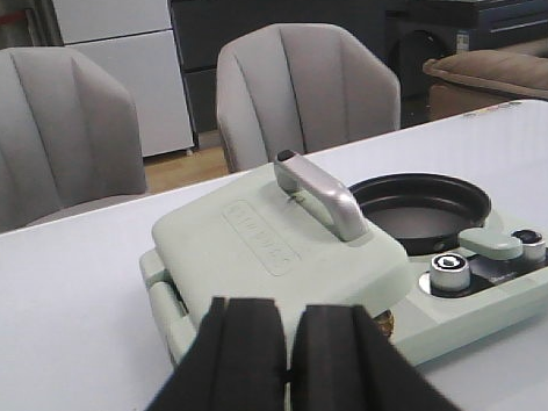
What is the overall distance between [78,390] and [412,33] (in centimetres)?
216.4

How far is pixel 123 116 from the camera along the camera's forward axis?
5.477ft

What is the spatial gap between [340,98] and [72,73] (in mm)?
781

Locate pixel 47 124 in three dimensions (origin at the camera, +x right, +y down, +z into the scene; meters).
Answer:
(-0.650, -0.231, 1.671)

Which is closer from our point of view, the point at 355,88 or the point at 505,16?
the point at 355,88

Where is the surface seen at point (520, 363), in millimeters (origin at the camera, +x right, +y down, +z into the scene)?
(208, 133, 475)

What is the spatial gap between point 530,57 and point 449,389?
5.085 feet

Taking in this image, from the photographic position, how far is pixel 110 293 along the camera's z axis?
2.197ft

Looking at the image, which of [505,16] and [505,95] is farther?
[505,16]

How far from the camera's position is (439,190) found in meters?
0.65

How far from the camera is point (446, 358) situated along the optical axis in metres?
0.49

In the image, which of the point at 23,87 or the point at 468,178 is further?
the point at 23,87

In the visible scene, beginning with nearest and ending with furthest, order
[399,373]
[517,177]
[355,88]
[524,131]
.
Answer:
1. [399,373]
2. [517,177]
3. [524,131]
4. [355,88]

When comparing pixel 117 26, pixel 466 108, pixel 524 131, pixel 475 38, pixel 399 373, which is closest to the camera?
pixel 399 373

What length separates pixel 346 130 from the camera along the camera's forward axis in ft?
4.92

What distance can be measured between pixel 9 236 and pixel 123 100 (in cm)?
87.5

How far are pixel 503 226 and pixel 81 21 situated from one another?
300.4 cm

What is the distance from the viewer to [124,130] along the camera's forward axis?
5.523 feet

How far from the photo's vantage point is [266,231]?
19.60 inches

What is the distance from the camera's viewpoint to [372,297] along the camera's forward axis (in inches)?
16.16

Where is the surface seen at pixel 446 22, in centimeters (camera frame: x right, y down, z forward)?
(66.0, -70.0, 217.1)

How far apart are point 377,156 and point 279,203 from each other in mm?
482

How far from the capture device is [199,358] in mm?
92
